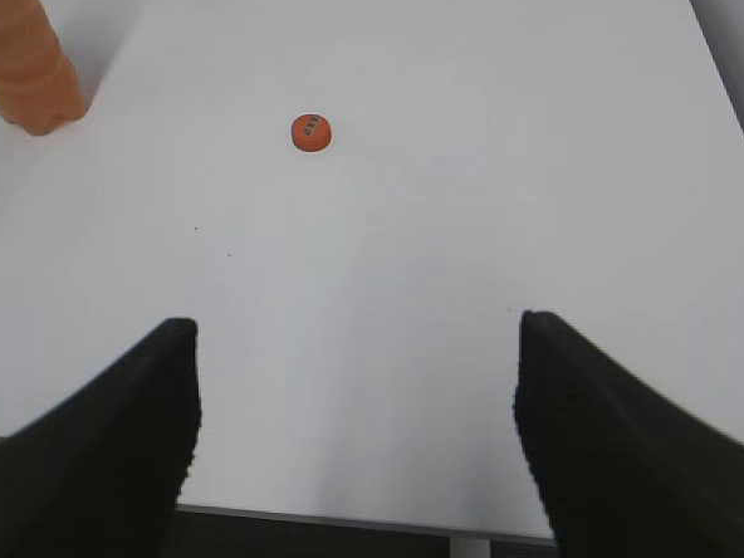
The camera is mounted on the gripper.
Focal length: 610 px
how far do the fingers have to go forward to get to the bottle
33.1cm.
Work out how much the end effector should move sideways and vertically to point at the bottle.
Left: 22.6cm / up: 0.7cm.
